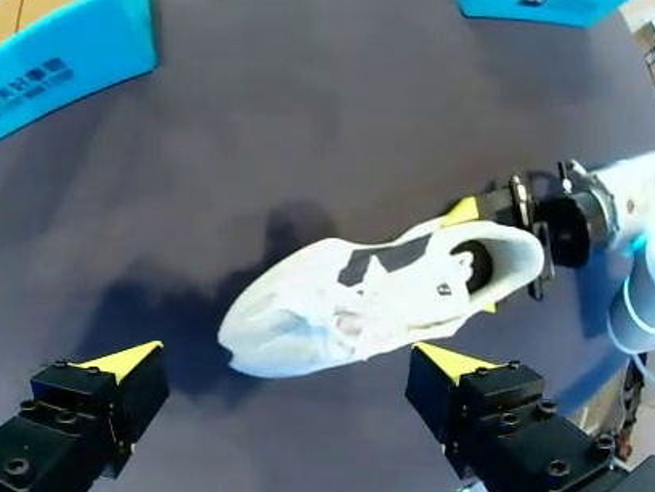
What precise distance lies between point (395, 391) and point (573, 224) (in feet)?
0.832

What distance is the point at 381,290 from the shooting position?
258 mm

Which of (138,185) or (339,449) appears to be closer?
(138,185)

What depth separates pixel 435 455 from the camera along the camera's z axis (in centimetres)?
36.8

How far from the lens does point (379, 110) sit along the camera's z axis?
0.345m

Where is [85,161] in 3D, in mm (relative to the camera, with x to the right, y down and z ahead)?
(-258, -88, 290)

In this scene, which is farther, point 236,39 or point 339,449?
point 339,449

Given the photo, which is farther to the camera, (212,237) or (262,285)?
(212,237)

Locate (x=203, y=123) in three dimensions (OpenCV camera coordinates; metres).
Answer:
(-0.125, -0.125, 0.313)

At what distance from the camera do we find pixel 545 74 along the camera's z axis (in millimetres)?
392

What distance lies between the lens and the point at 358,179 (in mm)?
342

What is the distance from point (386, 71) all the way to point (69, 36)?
12.98 inches

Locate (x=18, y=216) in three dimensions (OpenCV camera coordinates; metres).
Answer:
(-0.358, -0.027, 0.273)

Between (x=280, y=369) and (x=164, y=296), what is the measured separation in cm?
13.9

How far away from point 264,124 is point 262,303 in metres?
0.178

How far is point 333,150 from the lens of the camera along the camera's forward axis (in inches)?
13.27

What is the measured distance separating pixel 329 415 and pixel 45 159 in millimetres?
433

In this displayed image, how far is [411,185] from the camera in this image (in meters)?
0.353

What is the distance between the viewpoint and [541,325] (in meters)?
0.391

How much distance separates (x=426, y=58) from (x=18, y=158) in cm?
51.5

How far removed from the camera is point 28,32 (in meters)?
0.151

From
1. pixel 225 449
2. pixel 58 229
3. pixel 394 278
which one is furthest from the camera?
pixel 225 449

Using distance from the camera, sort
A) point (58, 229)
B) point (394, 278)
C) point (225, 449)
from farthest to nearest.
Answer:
point (225, 449) → point (58, 229) → point (394, 278)
